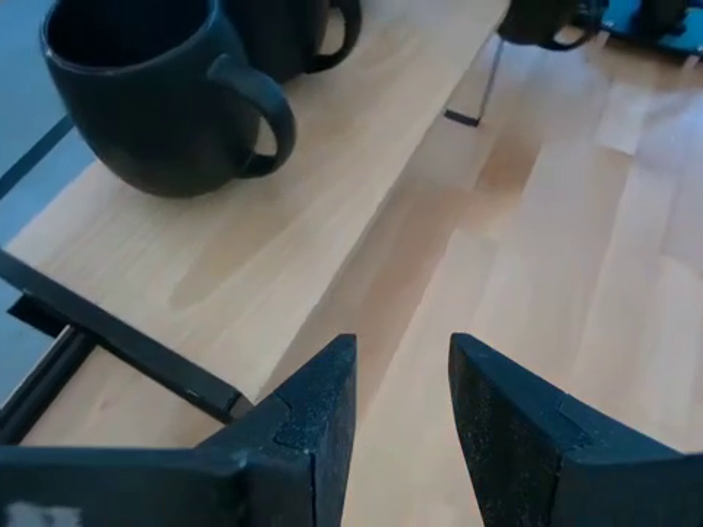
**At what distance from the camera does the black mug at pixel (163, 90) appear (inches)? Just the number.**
9

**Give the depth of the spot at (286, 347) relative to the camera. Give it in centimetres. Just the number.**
26

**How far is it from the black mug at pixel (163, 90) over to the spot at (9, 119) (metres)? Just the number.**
1.92

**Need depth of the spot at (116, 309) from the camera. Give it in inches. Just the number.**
11

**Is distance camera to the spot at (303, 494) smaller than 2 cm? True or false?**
False

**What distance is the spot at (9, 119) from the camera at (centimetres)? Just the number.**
170

